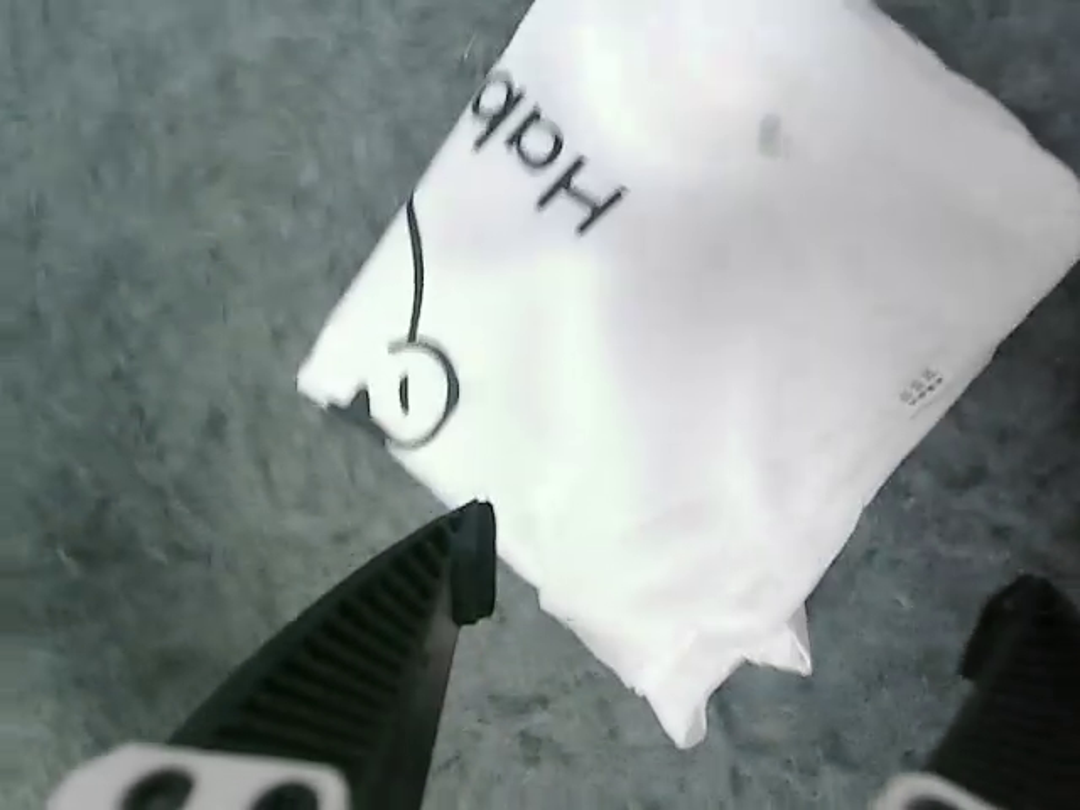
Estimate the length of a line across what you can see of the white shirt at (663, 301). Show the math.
Real size ≈ 16.0 cm
Edges: (437, 153), (903, 458)
Size in pixels = √((903 − 437)² + (458 − 153)²) = 557 px
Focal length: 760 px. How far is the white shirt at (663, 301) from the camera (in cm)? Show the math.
Distance = focal length × real size / size in pixels = 760 × 16.0 / 557 = 21.8 cm
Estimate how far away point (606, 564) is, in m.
0.217
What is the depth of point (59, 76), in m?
0.259
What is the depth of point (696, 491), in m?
0.212
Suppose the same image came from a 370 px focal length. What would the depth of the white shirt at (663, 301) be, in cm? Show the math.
Distance = focal length × real size / size in pixels = 370 × 16.0 / 557 = 10.6 cm
